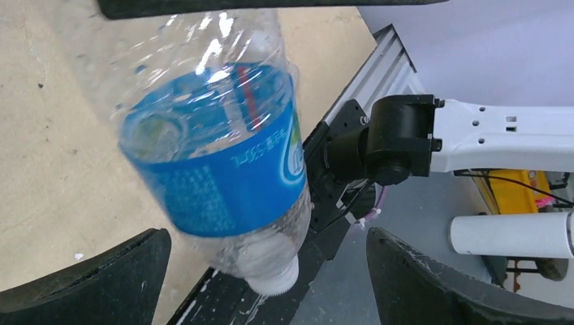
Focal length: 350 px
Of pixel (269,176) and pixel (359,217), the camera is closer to pixel (269,176).
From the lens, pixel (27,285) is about 84 millimetres away.
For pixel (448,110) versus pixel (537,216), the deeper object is pixel (537,216).
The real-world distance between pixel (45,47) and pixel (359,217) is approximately 399 millimetres.
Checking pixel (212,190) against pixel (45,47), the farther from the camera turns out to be pixel (45,47).
